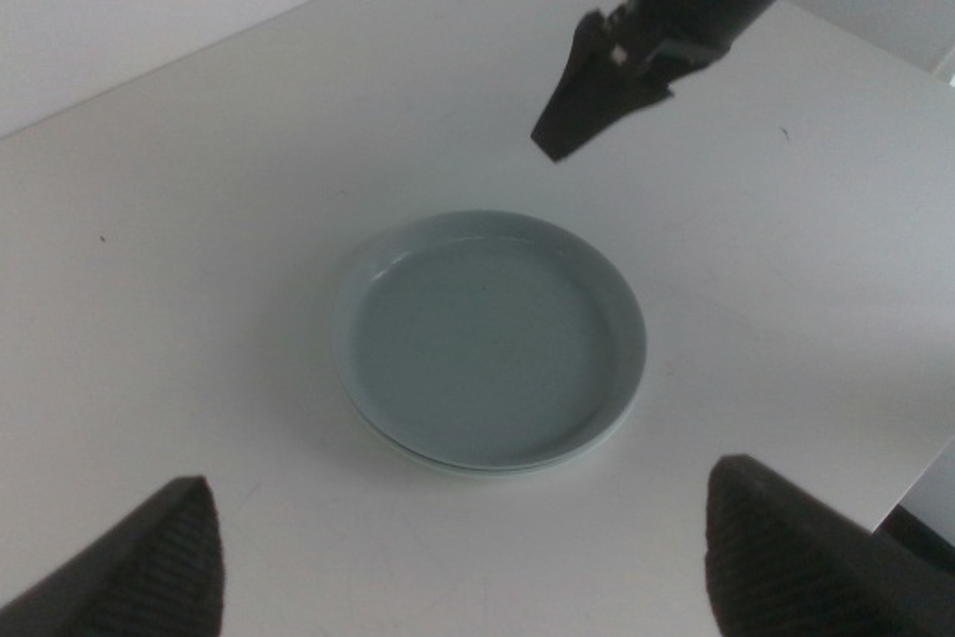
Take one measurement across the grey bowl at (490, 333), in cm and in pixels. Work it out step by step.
True size ≈ 18.1 cm
Edge pixels: (335, 342), (644, 342)
Size in the image = 644 - 335 = 309 px
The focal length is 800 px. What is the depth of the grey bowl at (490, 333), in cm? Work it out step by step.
Distance = focal length * true size / size in the image = 800 * 18.1 / 309 = 46.9 cm
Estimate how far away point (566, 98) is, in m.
0.394
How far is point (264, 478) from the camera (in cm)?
44.2
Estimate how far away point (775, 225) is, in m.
0.564
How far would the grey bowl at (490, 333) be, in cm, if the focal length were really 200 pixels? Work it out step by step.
Distance = focal length * true size / size in the image = 200 * 18.1 / 309 = 11.7 cm
